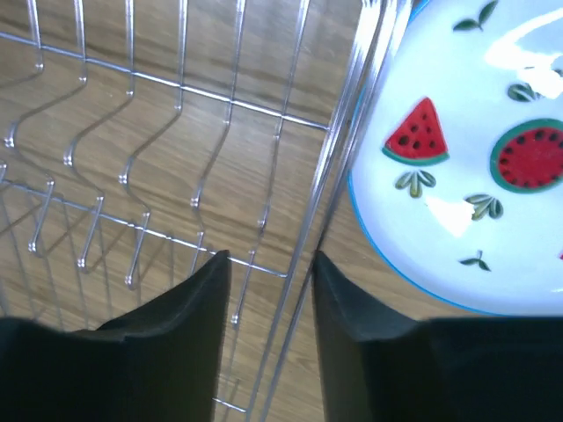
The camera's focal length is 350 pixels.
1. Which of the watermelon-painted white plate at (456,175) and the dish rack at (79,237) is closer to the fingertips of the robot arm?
watermelon-painted white plate
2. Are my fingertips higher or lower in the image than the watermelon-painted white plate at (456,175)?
lower
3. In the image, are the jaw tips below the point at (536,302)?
no
